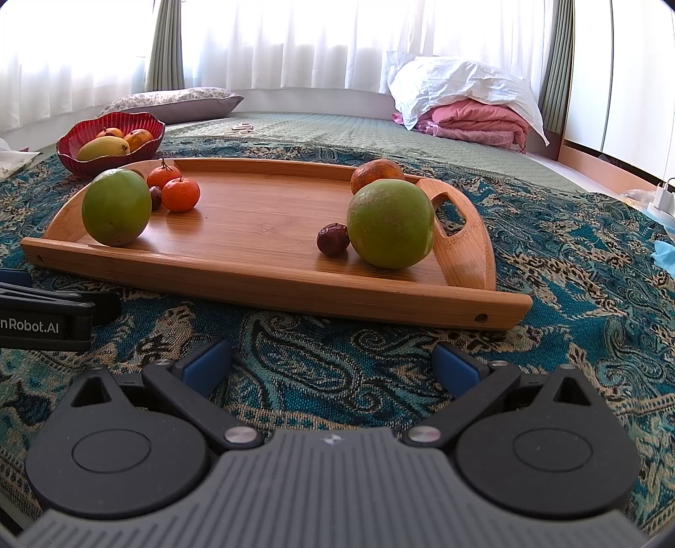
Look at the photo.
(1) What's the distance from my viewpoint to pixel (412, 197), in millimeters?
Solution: Roughly 175 mm from the viewpoint.
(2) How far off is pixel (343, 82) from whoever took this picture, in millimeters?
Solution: Its depth is about 1442 mm.
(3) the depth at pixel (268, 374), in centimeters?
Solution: 13.2 cm.
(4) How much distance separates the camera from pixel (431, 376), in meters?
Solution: Roughly 0.136 m.
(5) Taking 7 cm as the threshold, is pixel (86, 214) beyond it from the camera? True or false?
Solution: true
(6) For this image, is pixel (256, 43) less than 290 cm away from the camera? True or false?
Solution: true
